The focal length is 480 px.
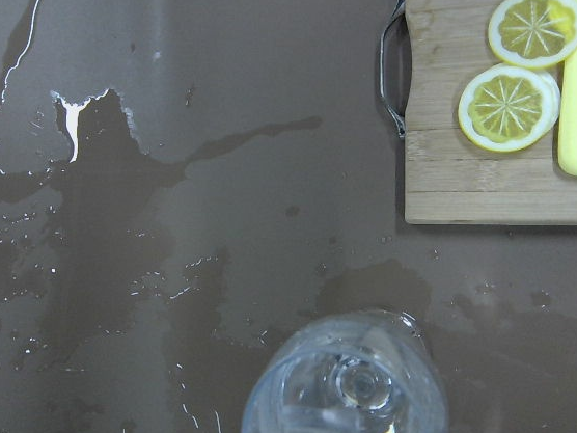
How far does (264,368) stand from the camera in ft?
1.188

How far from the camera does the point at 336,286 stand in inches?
14.05

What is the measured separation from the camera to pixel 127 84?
1.408 ft

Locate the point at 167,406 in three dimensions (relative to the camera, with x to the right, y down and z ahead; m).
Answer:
(-0.095, 0.149, 0.377)

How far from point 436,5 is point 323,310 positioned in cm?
23.8

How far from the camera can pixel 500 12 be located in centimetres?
33.3

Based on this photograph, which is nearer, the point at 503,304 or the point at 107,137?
the point at 503,304

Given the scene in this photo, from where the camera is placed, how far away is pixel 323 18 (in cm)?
38.9

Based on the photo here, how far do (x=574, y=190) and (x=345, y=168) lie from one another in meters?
0.152

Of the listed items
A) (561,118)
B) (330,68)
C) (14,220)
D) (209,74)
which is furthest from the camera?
(14,220)

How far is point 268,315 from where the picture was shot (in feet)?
1.203

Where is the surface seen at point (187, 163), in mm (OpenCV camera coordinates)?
(-85, -45, 403)

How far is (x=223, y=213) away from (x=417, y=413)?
25.1 cm

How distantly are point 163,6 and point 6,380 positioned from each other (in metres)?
0.361

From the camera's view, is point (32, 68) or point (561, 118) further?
point (32, 68)

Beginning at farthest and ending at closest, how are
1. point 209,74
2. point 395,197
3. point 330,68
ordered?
1. point 209,74
2. point 330,68
3. point 395,197

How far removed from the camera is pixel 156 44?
427 millimetres

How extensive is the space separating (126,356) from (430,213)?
26.5 cm

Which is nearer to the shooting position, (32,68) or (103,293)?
(103,293)

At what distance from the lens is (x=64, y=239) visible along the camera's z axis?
42.3cm

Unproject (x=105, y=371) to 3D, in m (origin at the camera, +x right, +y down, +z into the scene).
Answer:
(-0.152, 0.128, 0.395)

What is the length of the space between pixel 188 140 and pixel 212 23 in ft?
0.348

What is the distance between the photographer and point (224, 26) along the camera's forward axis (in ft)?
1.351
